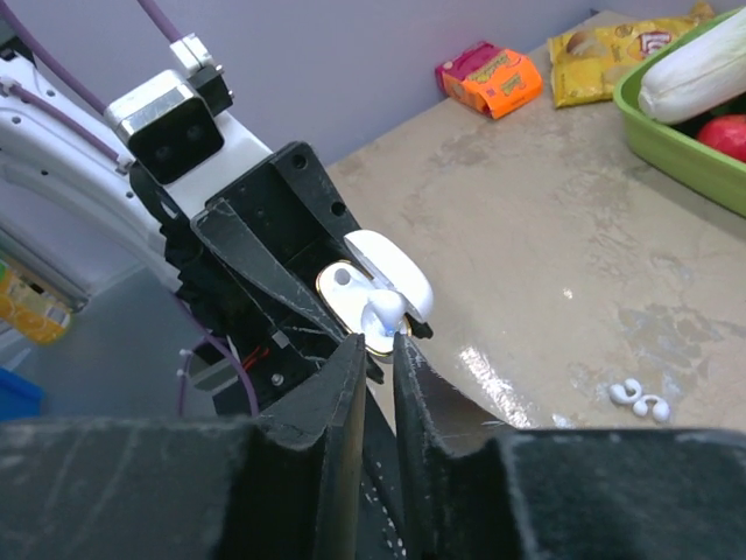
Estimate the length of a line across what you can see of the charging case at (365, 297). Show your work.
Actual size ≈ 4.2 cm
Edges: (341, 322), (407, 256)
Size in pixels = √((407 − 341)² + (322 − 256)²) = 93 px
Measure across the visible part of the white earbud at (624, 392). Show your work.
Actual size ≈ 2.9 cm
Edges: (611, 399), (641, 386)
Size in pixels = √((641 − 611)² + (399 − 386)²) = 33 px
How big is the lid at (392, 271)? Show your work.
Actual size ≈ 4.8 cm
Edges: (353, 232), (430, 309)
Size in pixels = √((430 − 353)² + (309 − 232)²) = 109 px
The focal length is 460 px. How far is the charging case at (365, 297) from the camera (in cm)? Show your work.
Depth = focal length × actual size / size in pixels = 460 × 4.2 / 93 = 20.8 cm
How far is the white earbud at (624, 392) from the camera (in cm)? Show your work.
Depth = focal length × actual size / size in pixels = 460 × 2.9 / 33 = 40.4 cm
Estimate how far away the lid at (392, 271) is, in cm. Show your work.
Depth = focal length × actual size / size in pixels = 460 × 4.8 / 109 = 20.3 cm
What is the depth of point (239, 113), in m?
0.69
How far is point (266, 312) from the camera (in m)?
0.25
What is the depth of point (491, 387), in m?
0.46
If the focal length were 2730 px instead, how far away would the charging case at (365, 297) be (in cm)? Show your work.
Depth = focal length × actual size / size in pixels = 2730 × 4.2 / 93 = 123.3 cm
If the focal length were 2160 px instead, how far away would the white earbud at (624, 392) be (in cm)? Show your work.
Depth = focal length × actual size / size in pixels = 2160 × 2.9 / 33 = 189.8 cm
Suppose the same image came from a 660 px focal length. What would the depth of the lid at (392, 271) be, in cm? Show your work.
Depth = focal length × actual size / size in pixels = 660 × 4.8 / 109 = 29.1 cm
